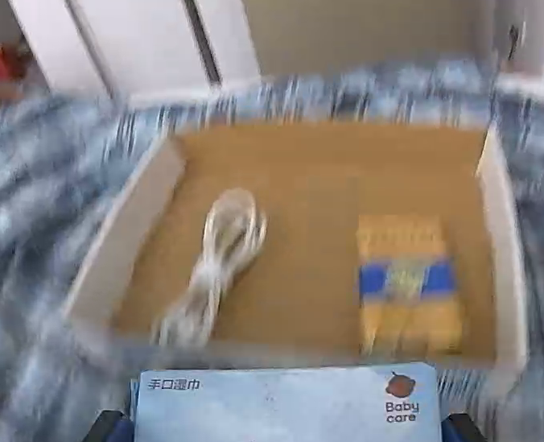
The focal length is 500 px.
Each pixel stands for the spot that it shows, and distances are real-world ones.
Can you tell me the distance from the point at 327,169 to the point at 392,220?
8.6 centimetres

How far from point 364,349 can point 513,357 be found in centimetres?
7.7

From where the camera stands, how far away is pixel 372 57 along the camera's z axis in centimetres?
116.7

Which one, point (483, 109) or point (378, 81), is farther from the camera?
point (378, 81)

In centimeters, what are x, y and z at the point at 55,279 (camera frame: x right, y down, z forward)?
(-16.1, 4.0, 34.3)

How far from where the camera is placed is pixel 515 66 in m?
1.416

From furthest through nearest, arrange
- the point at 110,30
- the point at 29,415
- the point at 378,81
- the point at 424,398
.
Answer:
the point at 110,30, the point at 378,81, the point at 29,415, the point at 424,398

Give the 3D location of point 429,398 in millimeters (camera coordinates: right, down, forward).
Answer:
(33, 36, 95)

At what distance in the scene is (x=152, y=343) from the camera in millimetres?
241

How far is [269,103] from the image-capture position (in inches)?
17.13

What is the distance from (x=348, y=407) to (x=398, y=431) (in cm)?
1.2

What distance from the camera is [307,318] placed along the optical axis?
0.279 meters

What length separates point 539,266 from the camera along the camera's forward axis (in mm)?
274

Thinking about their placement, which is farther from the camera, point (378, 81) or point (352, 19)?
point (352, 19)

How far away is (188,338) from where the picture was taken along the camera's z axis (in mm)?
265

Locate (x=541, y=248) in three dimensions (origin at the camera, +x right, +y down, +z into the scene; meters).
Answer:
(0.172, 0.013, 0.283)

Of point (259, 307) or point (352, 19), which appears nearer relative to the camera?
point (259, 307)

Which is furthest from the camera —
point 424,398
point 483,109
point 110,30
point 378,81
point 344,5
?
point 110,30

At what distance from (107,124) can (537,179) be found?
1.304ft

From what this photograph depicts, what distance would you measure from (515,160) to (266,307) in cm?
21.5

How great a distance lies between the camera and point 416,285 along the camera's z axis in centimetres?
25.8

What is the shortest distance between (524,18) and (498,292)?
1.359m

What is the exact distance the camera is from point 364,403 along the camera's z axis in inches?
3.80
